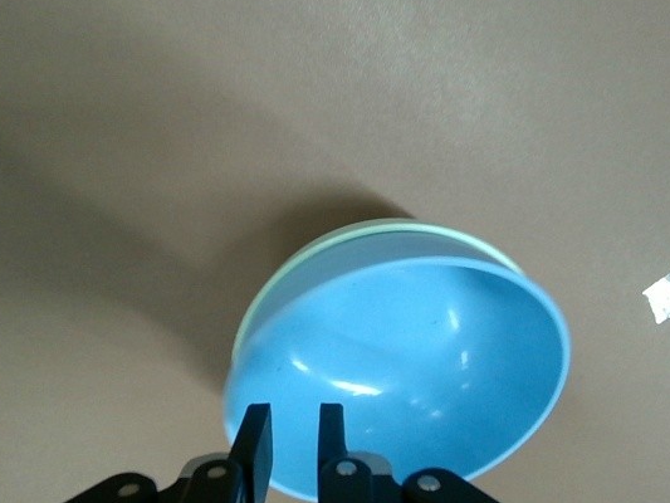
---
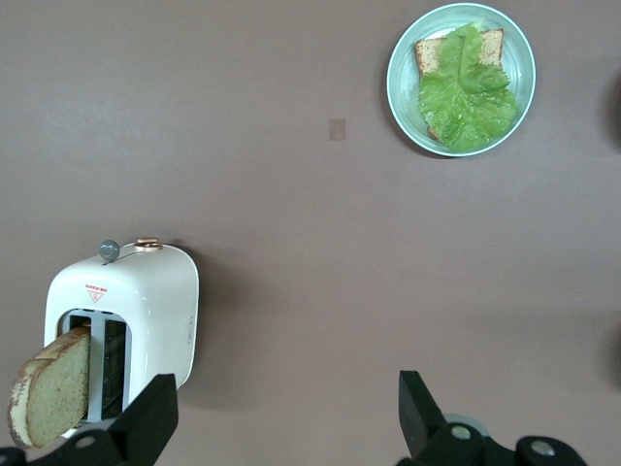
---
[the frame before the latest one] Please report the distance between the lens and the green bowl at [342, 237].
Roughly 19.3 cm.
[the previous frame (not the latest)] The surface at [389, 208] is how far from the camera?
Looks like 23.9 cm.
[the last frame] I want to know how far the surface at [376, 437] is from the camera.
60.5 cm.
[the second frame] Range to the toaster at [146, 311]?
I'd say 43.1 cm.
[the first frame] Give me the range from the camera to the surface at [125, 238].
22.2 cm, roughly.
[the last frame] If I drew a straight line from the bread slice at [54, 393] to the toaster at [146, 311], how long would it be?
Best guess: 12.0 cm.
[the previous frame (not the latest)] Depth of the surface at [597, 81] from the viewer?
Roughly 23.3 cm from the viewpoint.
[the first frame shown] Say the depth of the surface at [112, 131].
I'd estimate 20.4 cm.
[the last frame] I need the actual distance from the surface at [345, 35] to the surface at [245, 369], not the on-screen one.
Close to 52.2 cm.
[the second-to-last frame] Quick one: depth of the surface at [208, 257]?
Approximately 23.2 cm.
